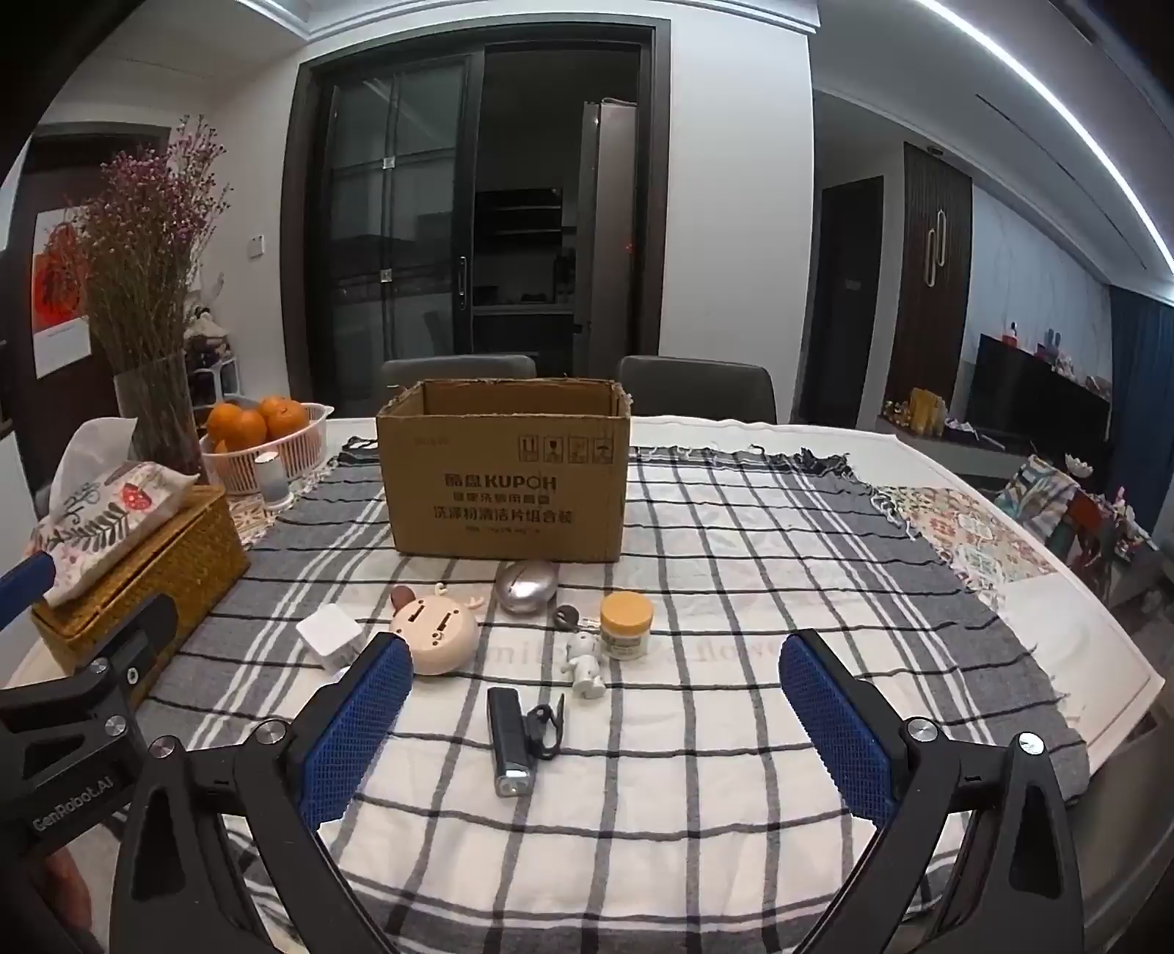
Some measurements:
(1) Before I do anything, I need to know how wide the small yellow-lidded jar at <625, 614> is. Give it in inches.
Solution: 1.4 in
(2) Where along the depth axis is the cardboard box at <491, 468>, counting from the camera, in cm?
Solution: 39.0 cm
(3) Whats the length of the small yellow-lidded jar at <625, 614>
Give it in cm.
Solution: 5.3 cm
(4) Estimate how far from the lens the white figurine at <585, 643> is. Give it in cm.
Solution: 31.6 cm
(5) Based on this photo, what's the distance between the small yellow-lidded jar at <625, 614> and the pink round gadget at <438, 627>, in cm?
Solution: 13.8 cm
